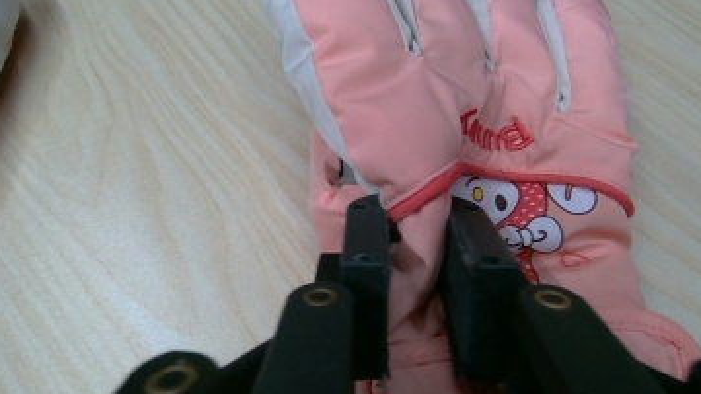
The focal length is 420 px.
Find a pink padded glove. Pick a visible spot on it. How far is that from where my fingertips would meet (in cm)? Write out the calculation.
Where the fingertips would meet: pixel (402, 223), depth ~ 11.2 cm
Pink padded glove: pixel (456, 78), depth ~ 10.1 cm
Ahead = object depth - fingertip depth = 10.1 - 11.2 = -1.1 cm
Right of the fingertips ~ 1.2 cm
Down from the fingertips ~ -3.5 cm
Total distance = sqrt(ahead**2 + right**2 + down**2) = sqrt((-1.1)**2 + 1.2**2 + (-3.5)**2) = 3.9 cm
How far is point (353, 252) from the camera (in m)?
0.077
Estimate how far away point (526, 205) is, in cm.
11.0
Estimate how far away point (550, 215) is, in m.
0.108
